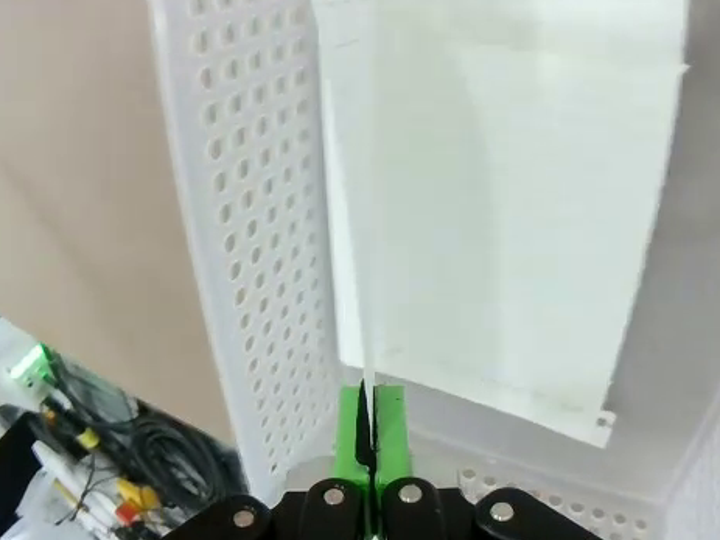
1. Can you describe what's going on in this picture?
A gripper with green and black fingers is reaching into a white plastic bin with rows of holes in its sides. A flat, pale sheet lies in the bin, and a plain tan surface is visible outside it. In the lower left corner there is a jumble of black cables and other small items.
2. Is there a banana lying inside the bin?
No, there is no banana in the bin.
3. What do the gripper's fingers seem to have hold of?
The edge of a thin, whitish sheet
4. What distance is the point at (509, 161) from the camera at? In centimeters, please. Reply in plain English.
It's about 19.7 centimeters away.
